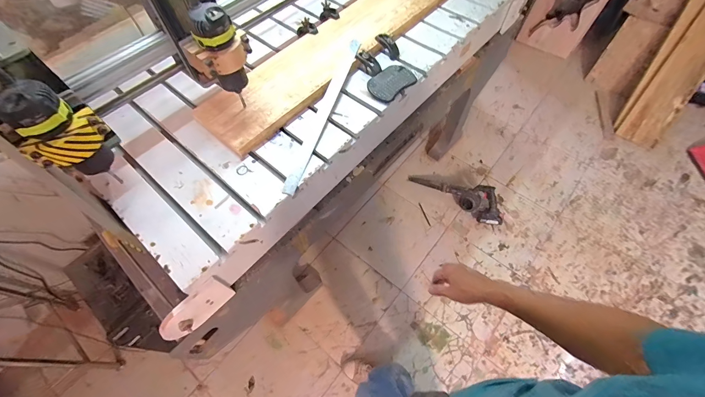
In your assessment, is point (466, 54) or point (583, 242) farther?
point (583, 242)

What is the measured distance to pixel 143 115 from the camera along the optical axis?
817mm

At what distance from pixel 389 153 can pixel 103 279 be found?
1058 mm

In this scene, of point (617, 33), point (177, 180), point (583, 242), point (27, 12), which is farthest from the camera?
point (617, 33)

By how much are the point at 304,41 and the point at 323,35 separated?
0.192ft

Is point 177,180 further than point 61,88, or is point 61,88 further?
point 177,180

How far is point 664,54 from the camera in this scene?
5.245 feet

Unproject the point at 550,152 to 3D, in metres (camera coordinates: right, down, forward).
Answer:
(1.071, -0.249, 1.664)

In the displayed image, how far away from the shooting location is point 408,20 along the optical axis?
95.5 centimetres

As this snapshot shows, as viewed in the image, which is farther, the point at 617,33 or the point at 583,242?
the point at 617,33

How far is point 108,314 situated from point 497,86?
2.128 metres

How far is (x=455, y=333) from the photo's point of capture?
1270mm

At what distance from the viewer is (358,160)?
2.813ft

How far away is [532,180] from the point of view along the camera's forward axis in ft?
5.253

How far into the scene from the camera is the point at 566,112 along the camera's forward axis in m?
1.766

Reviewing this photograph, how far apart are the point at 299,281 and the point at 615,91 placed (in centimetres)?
206.6

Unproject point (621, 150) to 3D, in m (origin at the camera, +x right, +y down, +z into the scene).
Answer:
(1.451, -0.259, 1.656)

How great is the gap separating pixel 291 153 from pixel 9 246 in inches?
43.03

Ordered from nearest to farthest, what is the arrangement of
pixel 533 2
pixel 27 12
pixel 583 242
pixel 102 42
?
pixel 102 42, pixel 27 12, pixel 583 242, pixel 533 2

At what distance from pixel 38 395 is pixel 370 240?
1.431m

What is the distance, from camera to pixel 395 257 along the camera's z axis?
4.720 ft

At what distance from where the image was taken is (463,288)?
0.584 metres

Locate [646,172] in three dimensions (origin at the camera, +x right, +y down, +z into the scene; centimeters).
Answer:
(151.4, -13.5, 158.2)
